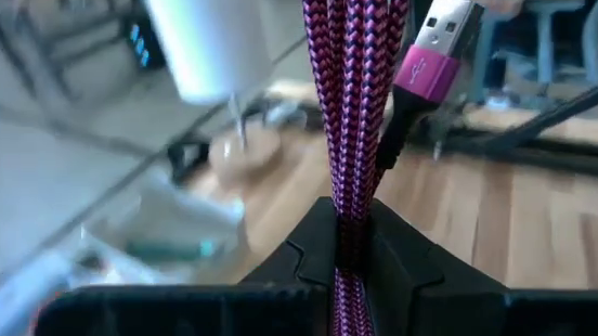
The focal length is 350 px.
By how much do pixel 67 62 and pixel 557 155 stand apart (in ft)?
13.22

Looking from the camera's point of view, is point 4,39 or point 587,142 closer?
point 587,142

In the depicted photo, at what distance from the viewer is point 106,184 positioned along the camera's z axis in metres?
2.17

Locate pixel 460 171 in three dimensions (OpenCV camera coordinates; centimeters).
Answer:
(28.7, 0.7, 60.7)

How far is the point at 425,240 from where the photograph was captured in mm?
76

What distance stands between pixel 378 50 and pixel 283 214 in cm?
52.2

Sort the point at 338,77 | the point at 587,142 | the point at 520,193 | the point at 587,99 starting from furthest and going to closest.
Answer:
1. the point at 587,142
2. the point at 520,193
3. the point at 587,99
4. the point at 338,77

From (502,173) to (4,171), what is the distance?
2926 mm

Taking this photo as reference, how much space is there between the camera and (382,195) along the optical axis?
0.59 m

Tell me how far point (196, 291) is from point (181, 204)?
56.9 centimetres

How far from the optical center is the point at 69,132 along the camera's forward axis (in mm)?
2761

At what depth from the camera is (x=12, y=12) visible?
117.86 inches

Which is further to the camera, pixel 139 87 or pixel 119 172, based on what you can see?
pixel 139 87

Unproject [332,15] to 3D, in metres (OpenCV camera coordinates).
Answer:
(0.007, -0.032, 0.074)

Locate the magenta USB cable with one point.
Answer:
[347, 81]

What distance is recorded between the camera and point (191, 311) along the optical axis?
0.04m

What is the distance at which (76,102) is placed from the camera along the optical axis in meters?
3.19

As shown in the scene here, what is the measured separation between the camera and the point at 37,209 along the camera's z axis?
2055 mm
